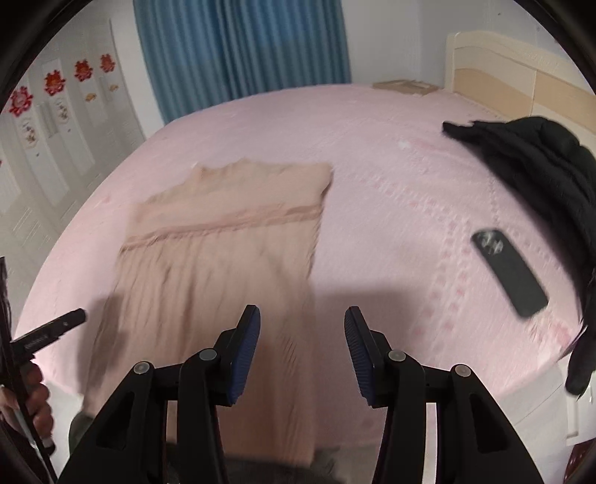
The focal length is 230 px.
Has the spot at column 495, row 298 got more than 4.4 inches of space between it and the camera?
Yes.
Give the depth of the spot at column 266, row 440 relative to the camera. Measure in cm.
Close to 13.7 centimetres.
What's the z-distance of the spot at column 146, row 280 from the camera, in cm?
I'd say 26.4 centimetres.
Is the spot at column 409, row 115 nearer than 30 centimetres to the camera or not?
No.
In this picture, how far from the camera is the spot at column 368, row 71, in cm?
Around 151.1 centimetres.
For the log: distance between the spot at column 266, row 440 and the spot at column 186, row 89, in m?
Looks like 2.375 metres.
